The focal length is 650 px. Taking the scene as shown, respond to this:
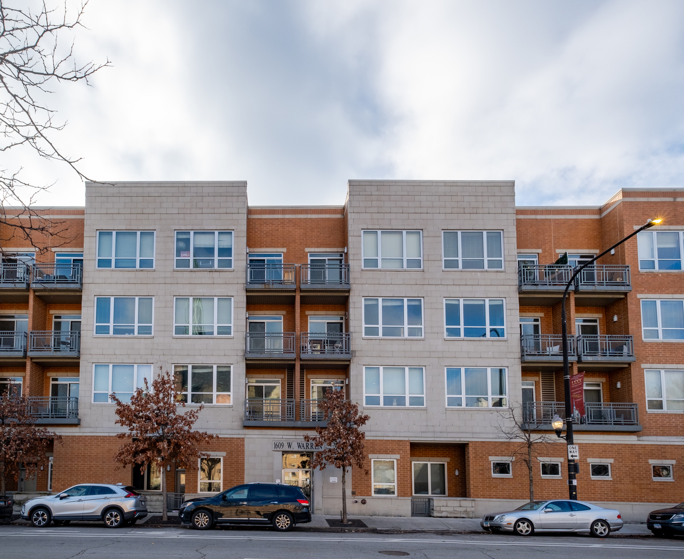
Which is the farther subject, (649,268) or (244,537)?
(649,268)

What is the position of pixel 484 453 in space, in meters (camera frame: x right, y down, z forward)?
(5.96, 7.25, 27.11)

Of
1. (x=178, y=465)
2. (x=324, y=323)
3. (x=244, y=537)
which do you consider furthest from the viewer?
(x=324, y=323)

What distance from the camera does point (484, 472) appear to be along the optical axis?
2692 centimetres

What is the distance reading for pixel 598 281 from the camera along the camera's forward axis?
28.4 metres

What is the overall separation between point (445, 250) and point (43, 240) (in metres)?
17.9

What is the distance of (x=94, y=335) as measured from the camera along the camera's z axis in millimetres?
27891

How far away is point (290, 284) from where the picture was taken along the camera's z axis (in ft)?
93.5

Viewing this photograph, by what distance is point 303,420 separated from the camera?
27531mm

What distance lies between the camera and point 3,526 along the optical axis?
2052cm

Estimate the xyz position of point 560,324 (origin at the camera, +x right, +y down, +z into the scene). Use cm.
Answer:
(990, 202, 2938)

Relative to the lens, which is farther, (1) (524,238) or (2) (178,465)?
(1) (524,238)

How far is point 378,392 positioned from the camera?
27.7 m

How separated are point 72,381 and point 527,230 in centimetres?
2204

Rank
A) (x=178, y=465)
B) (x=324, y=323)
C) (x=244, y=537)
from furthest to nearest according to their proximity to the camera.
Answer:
1. (x=324, y=323)
2. (x=178, y=465)
3. (x=244, y=537)

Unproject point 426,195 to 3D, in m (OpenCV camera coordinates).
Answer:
(3.77, -3.76, 29.06)

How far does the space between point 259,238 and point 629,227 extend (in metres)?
16.6

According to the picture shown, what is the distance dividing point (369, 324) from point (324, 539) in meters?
11.4

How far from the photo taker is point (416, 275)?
28.5 metres

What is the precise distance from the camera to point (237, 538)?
17.8 meters

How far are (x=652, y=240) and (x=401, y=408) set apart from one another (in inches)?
528

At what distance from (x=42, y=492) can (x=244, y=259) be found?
12.7m

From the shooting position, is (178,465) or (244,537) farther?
(178,465)
